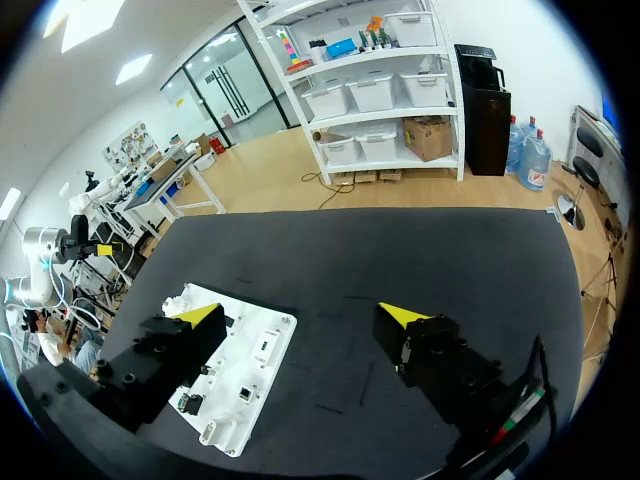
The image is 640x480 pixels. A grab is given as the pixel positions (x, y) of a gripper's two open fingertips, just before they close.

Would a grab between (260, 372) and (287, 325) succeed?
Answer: Yes

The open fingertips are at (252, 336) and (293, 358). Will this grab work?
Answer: Yes

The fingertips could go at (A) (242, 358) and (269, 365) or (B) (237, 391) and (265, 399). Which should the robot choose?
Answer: B

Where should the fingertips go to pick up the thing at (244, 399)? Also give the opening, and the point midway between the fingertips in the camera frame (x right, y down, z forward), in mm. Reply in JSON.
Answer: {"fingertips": [[250, 410], [251, 380]], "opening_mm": 47, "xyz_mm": [-78, 218, 216]}

